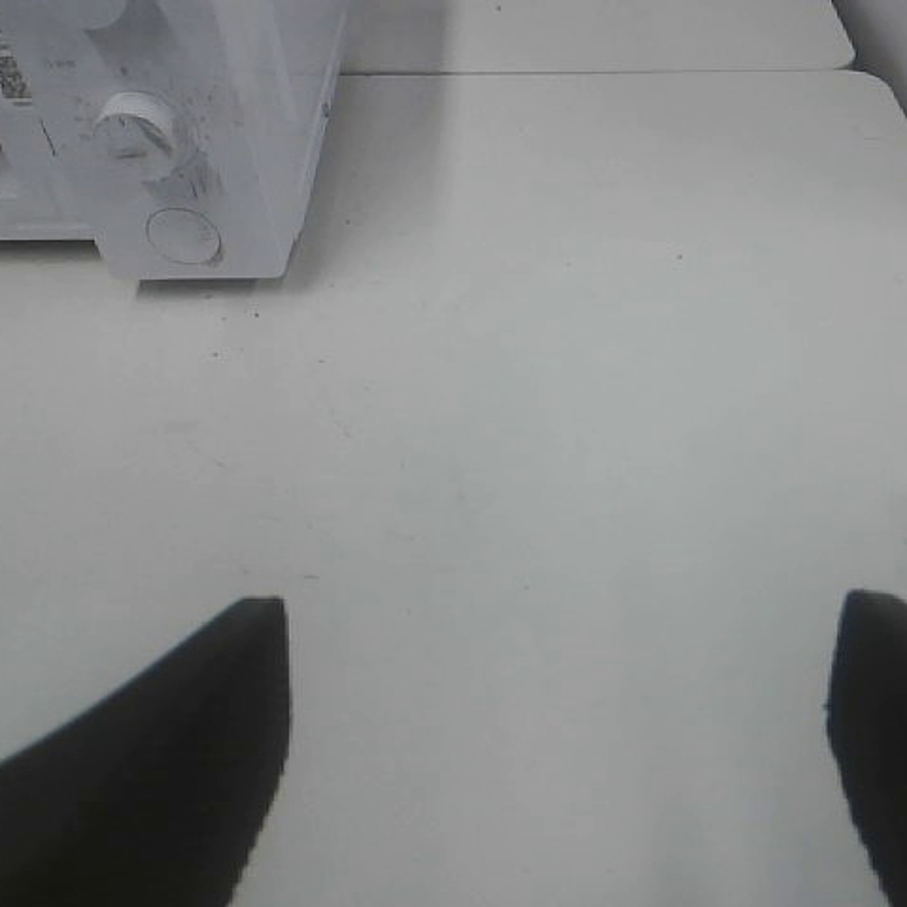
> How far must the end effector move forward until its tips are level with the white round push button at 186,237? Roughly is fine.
40 centimeters
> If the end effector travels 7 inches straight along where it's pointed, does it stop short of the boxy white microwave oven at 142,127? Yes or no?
yes
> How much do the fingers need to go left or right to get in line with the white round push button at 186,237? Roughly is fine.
19 centimeters to the left
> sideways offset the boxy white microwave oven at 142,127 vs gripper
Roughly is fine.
18 centimeters to the left
